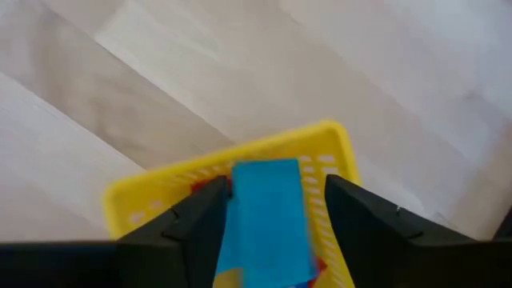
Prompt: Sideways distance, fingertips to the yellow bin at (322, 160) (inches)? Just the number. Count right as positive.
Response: 1.0

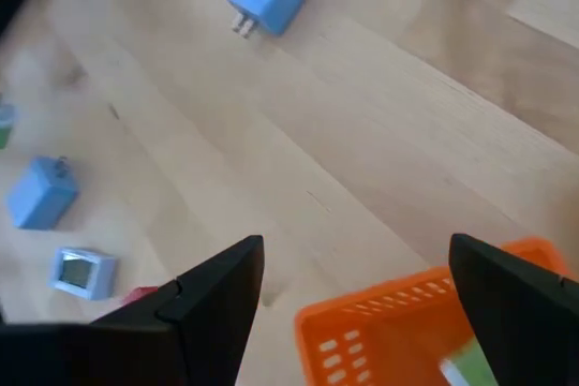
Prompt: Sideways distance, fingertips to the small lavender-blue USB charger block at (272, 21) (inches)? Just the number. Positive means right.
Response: -2.0

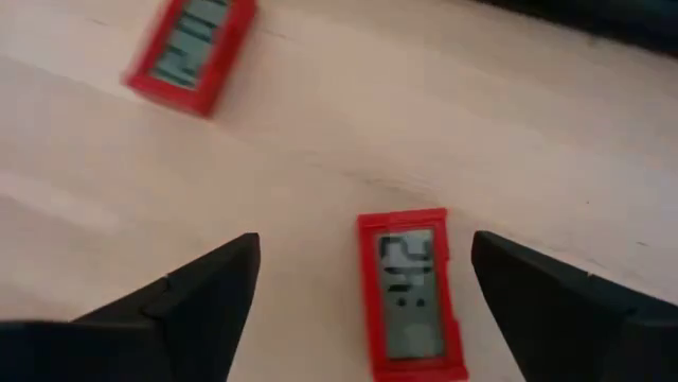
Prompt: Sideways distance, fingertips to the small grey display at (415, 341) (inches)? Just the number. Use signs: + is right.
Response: 0.7

